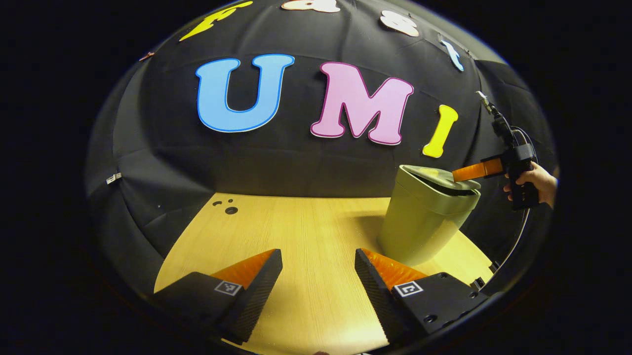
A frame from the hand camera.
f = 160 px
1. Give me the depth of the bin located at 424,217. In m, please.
0.269m
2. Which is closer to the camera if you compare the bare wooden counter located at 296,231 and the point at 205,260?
the point at 205,260
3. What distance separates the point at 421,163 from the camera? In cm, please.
59.5cm
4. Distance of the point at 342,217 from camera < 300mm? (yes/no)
no
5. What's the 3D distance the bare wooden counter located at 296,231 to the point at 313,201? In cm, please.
20.8cm
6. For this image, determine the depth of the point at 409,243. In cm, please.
30.8cm
